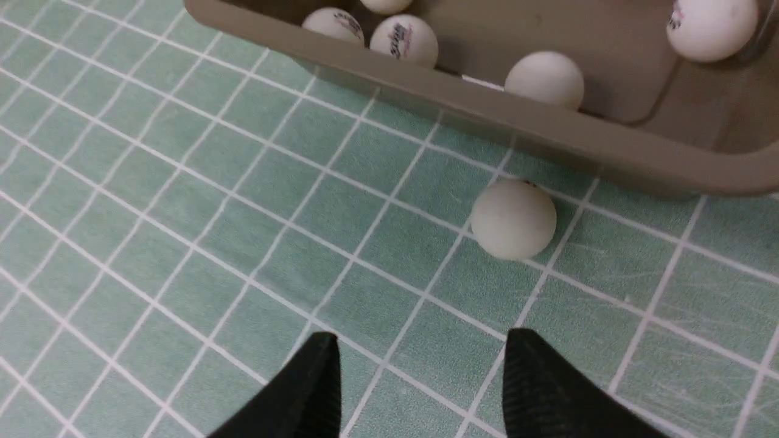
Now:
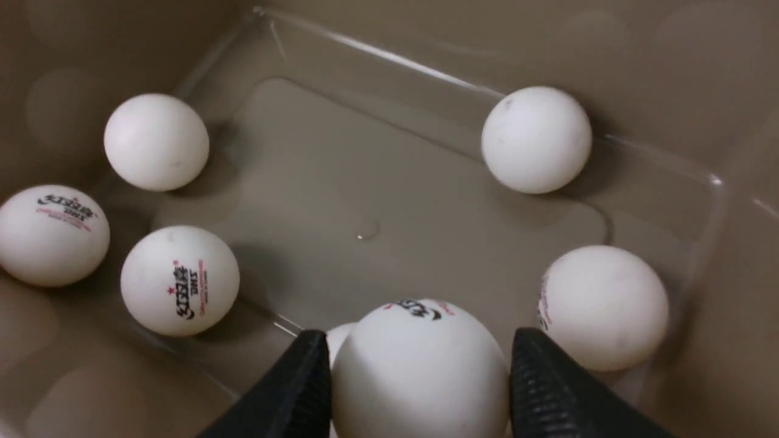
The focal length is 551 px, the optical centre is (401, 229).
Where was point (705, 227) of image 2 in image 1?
out of view
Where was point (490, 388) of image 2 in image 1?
moved
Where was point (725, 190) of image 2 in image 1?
out of view
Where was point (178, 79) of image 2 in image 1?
out of view
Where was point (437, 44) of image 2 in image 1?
out of view
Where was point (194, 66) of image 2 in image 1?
out of view
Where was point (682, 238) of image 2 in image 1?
out of view
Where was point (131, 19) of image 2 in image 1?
out of view
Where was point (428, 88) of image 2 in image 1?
out of view
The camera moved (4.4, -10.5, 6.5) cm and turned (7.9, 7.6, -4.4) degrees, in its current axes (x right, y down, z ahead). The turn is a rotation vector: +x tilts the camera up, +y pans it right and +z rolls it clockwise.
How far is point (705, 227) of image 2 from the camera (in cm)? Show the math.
Match in image 1: out of view, so can't triangulate
Depth ~ 20.8 cm
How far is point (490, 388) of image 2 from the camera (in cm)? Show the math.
Match in image 1: it moved, so can't triangulate
Depth ~ 10.3 cm
